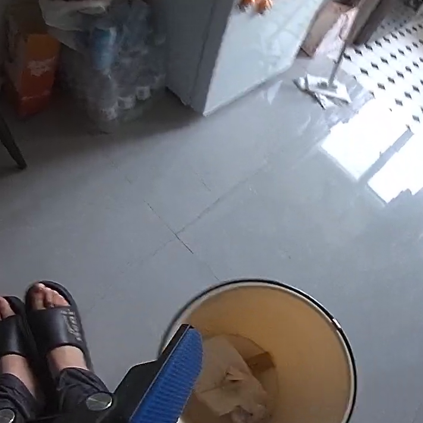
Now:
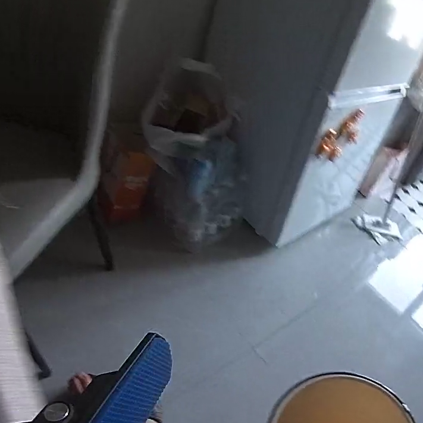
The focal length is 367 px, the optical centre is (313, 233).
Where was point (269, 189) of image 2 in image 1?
[190, 51]
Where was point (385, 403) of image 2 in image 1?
[313, 318]
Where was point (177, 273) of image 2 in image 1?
[92, 158]
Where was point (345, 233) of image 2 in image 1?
[285, 96]
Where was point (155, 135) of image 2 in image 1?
[50, 10]
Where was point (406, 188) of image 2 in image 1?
[358, 48]
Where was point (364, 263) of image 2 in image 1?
[306, 129]
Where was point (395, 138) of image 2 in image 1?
out of view
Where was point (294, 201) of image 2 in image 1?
[218, 62]
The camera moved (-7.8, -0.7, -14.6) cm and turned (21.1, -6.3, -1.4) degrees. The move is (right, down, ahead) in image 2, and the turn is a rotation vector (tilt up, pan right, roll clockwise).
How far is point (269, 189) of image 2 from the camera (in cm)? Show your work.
Same point in image 1: (190, 51)
Lens distortion: too large to triangulate
Depth: about 113.1 cm
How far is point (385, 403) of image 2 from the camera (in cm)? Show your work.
Same point in image 1: (313, 318)
Lens distortion: too large to triangulate
Depth: about 54.5 cm
